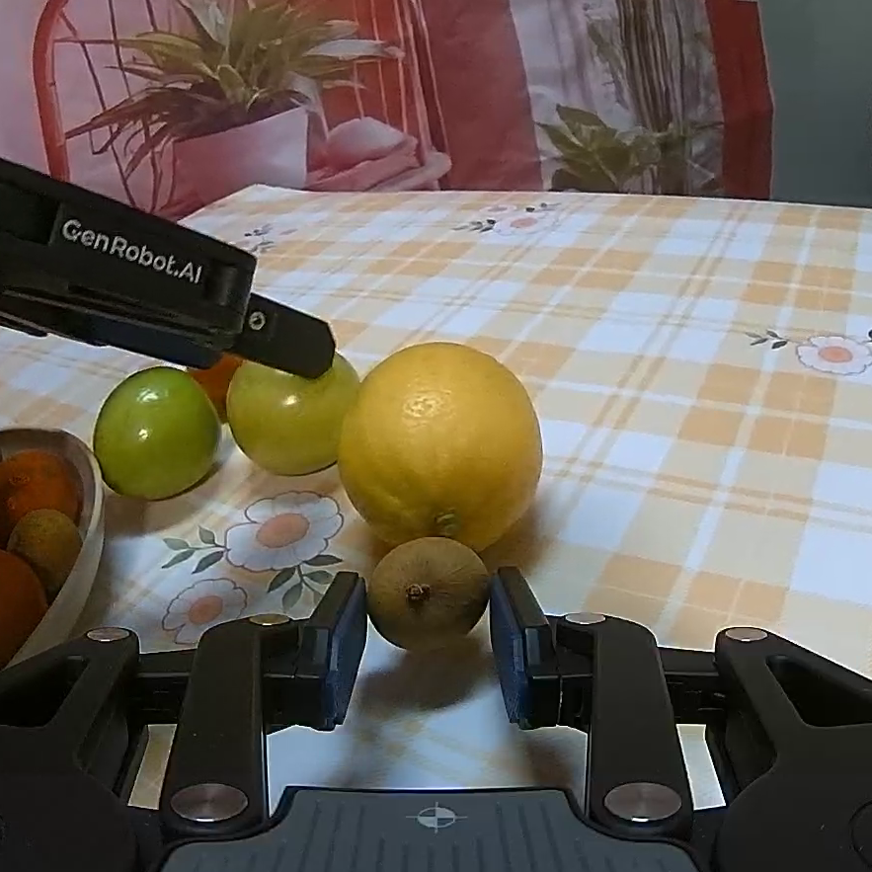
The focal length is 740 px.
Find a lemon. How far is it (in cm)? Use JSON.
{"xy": [441, 442], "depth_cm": 17.7}
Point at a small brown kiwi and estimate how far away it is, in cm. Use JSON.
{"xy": [431, 586], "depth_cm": 13.8}
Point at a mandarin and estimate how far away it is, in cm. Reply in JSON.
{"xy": [36, 479], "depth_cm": 22.7}
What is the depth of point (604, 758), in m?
0.065
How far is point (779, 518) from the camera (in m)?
0.186
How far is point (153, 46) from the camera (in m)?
0.619
